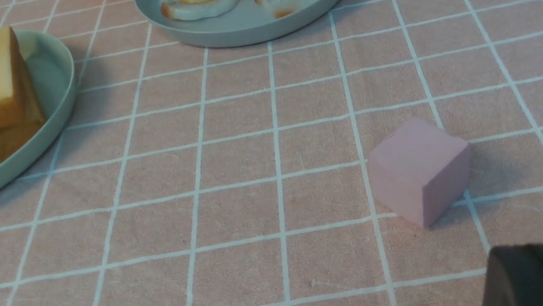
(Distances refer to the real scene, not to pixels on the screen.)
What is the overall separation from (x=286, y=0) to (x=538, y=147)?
0.229 meters

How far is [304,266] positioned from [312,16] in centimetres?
21.1

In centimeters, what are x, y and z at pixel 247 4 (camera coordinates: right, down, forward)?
(-2.0, -12.2, 46.3)

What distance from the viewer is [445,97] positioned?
340 millimetres

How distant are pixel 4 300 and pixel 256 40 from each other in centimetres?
23.4

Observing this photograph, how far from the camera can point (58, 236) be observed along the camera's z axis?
0.329 m

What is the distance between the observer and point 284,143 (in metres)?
0.342

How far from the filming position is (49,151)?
0.387 meters

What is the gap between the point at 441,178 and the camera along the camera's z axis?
0.844 ft

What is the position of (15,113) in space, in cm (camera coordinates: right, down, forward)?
(-15.8, -2.4, 35.7)

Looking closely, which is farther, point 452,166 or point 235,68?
point 235,68

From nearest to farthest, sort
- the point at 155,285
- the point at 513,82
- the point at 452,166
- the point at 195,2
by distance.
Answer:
the point at 452,166 → the point at 155,285 → the point at 513,82 → the point at 195,2

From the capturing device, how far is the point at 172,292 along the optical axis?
0.285 m

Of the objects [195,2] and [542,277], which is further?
[195,2]

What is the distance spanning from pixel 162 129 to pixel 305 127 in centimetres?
9.8

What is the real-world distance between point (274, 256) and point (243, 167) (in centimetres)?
6.9

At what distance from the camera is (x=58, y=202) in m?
0.350

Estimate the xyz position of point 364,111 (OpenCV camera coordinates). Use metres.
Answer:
(0.058, -0.026, 0.347)

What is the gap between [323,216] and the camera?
0.297 m

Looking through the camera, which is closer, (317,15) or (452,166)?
(452,166)

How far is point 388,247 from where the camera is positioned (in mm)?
274

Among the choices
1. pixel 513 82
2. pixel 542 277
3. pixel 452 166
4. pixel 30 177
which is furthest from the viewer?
pixel 30 177

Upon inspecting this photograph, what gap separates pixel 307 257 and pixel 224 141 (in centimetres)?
10.6
